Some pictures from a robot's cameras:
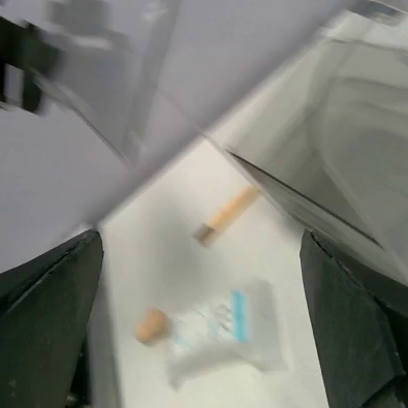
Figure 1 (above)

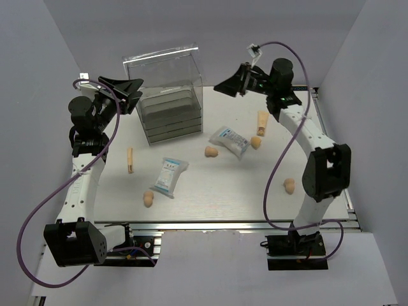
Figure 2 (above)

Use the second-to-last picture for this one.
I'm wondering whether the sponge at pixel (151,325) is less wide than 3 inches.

Yep

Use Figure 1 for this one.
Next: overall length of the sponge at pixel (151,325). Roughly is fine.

2 inches

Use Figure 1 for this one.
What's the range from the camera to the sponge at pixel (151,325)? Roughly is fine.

23 inches

